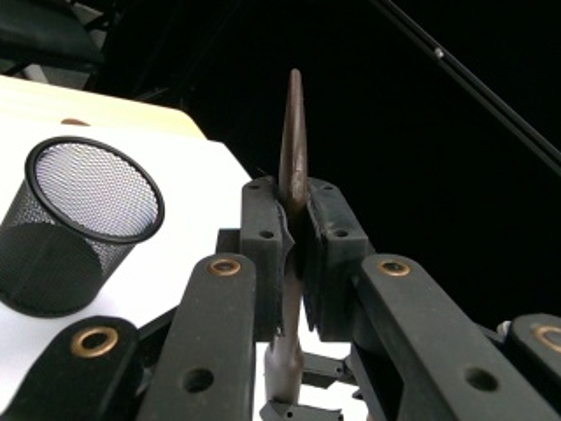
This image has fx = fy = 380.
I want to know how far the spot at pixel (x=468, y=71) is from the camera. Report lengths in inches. 38.6 inches
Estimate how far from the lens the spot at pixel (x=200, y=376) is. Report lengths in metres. 0.051 metres
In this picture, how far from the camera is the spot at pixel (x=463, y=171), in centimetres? 102.7 centimetres
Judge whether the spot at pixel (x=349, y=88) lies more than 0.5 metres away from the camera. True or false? true
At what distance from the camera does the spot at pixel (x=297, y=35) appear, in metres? 1.219 metres
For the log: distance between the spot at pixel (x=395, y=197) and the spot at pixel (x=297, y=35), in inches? 23.6 inches
